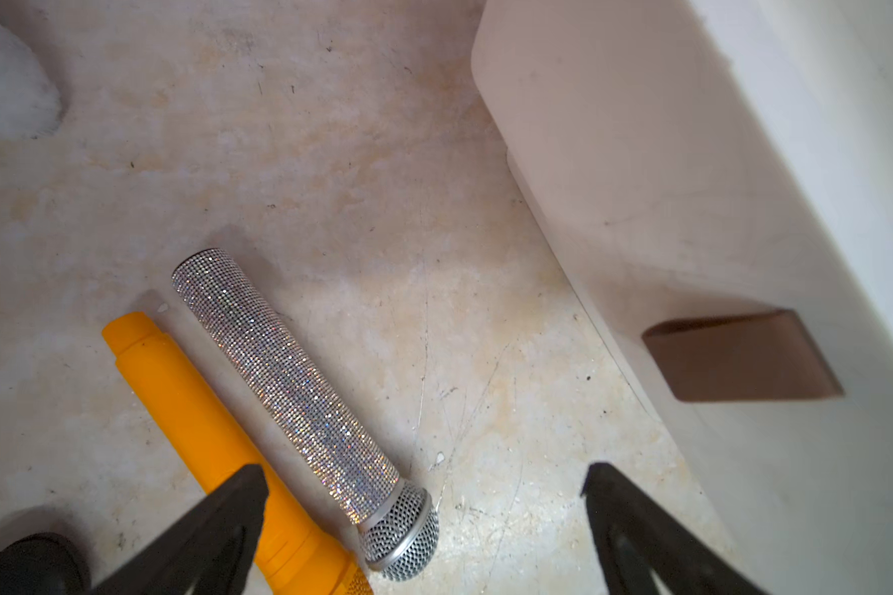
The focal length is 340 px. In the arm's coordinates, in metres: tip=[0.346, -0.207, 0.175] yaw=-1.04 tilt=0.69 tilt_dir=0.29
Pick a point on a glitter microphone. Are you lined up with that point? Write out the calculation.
Glitter microphone: at (283, 381)
Spot straight below the gripper: (383, 408)
Gap right in the image ≈ -0.065 m
Gap up in the image ≈ 0.020 m
Image right, in the arm's axes = (cos(yaw), sin(yaw)) = (cos(-1.04), sin(-1.04)) = (0.506, -0.862)
Image up, in the arm's axes = (-sin(yaw), cos(yaw)) = (0.862, 0.506)
Move = gap right × image right + gap up × image up = -0.065 × (0.506, -0.862) + 0.020 × (0.862, 0.506) = (-0.016, 0.066) m
New position = tip + move = (0.346, -0.207) + (-0.016, 0.066) = (0.330, -0.141) m
Distance to move = √((-0.016)² + 0.066²) = 0.068 m
Lined up (within 0.02 m)? 0.068 ≥ 0.02, so no
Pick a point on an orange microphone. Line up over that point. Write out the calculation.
Orange microphone: at (208, 436)
Spot straight below the gripper: (383, 408)
Gap right in the image ≈ -0.106 m
Gap up in the image ≈ -0.009 m
Image right, in the arm's axes = (cos(yaw), sin(yaw)) = (cos(-1.04), sin(-1.04)) = (0.506, -0.862)
Image up, in the arm's axes = (-sin(yaw), cos(yaw)) = (0.862, 0.506)
Move = gap right × image right + gap up × image up = -0.106 × (0.506, -0.862) + (-0.009) × (0.862, 0.506) = (-0.061, 0.087) m
New position = tip + move = (0.346, -0.207) + (-0.061, 0.087) = (0.285, -0.120) m
Distance to move = √((-0.061)² + 0.087²) = 0.106 m
Lined up to begin with (within 0.02 m)? 0.106 ≥ 0.02, so no
